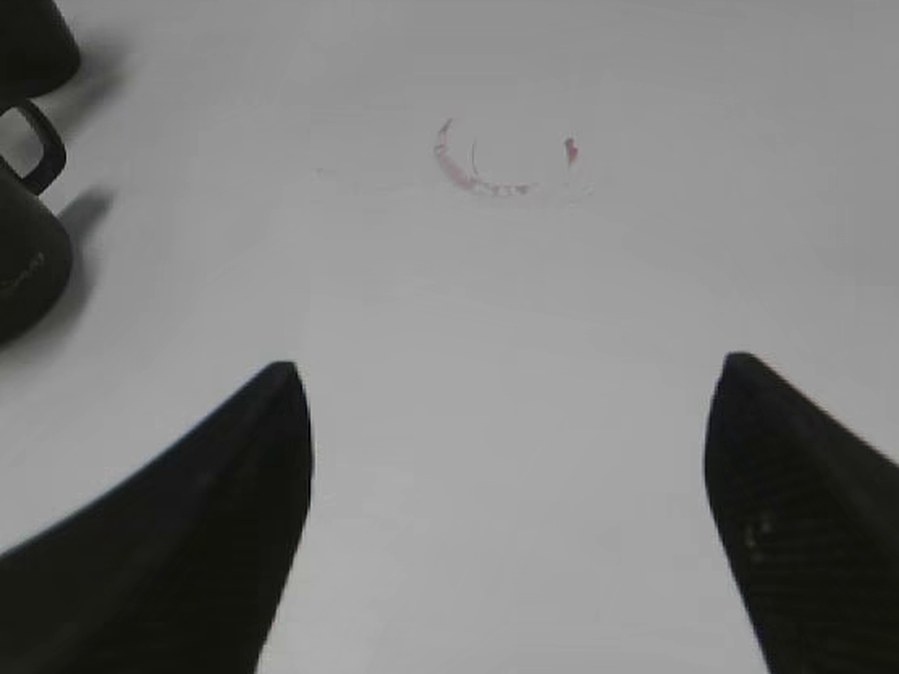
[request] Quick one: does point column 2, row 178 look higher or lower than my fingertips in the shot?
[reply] In the shot, point column 2, row 178 appears higher than the fingertips.
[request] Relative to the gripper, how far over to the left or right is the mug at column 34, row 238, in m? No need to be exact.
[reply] Roughly 0.22 m to the left.
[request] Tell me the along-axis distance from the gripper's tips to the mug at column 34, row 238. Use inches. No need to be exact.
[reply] The mug at column 34, row 238: 10 in.
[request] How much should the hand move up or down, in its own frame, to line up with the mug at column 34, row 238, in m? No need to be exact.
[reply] It's 0.07 m down in the gripper's frame.
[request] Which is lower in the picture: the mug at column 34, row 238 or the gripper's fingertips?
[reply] In the picture, the gripper's fingertips appear lower than the mug at column 34, row 238.
